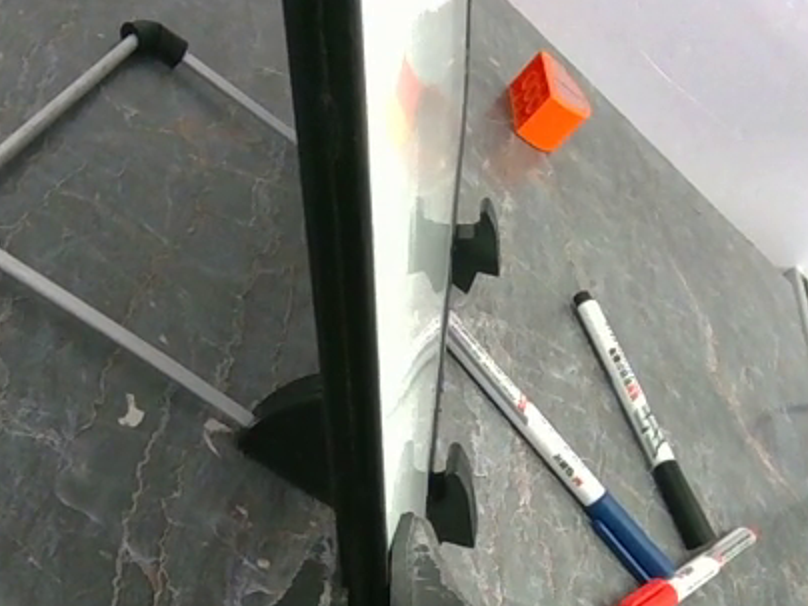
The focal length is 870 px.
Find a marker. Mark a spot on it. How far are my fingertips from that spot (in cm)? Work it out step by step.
Where the fingertips would meet: at (372, 534), depth: about 14.9 cm
Marker: at (697, 533), depth: about 37.6 cm
Forward = object depth - fingertip depth = 37.6 - 14.9 = 22.7 cm
Right of the fingertips: about 13.8 cm
Down from the fingertips: about 2.7 cm
Straight-line distance = sqrt(forward^2 + right^2 + down^2) = sqrt(22.7^2 + 13.8^2 + 2.7^2) = 26.7 cm
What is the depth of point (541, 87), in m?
0.53
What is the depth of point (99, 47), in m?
0.31
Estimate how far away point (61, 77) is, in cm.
28.6
